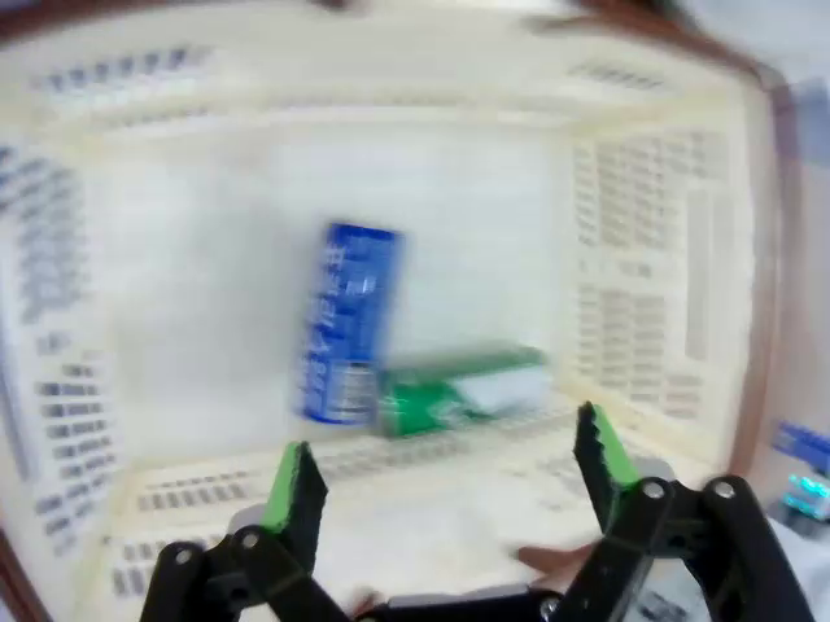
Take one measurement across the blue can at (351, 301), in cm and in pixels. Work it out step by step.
True span: about 12.7 cm
Edges: (333, 424), (363, 227)
Span in pixels = sqrt((363 - 333)^2 + (424 - 227)^2) = 199 px
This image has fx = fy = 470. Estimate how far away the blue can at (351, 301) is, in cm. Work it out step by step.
Depth = focal length * true span / span in pixels = 470 * 12.7 / 199 = 30.0 cm
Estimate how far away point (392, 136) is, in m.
0.33
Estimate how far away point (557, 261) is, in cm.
38.9
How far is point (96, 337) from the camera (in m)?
0.27
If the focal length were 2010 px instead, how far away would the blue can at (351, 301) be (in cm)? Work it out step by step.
Depth = focal length * true span / span in pixels = 2010 * 12.7 / 199 = 128.3 cm
